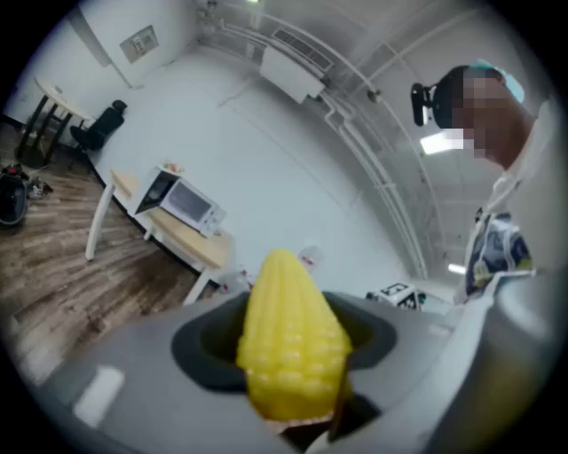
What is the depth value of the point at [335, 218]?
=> Around 2.14 m
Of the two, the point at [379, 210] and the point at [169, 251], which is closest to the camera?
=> The point at [169, 251]
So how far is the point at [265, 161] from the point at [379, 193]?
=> Around 2.41 m
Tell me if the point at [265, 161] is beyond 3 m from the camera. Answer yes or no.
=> No
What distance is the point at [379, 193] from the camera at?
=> Around 2.48 m
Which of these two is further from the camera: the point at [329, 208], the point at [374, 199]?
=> The point at [374, 199]
